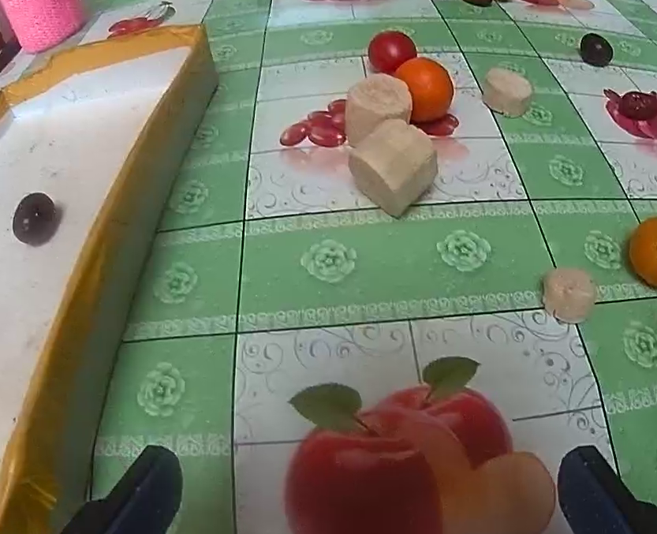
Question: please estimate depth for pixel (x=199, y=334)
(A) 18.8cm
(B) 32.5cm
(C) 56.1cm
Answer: (A) 18.8cm

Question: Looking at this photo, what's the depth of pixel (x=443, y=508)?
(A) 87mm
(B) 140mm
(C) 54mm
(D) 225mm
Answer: (B) 140mm

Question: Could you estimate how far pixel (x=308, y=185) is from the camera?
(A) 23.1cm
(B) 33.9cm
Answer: (A) 23.1cm

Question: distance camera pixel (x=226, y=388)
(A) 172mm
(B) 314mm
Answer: (A) 172mm

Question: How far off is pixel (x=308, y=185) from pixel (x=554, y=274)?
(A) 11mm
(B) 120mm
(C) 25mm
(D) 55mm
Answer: (B) 120mm

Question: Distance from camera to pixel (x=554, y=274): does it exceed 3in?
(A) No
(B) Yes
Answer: (B) Yes

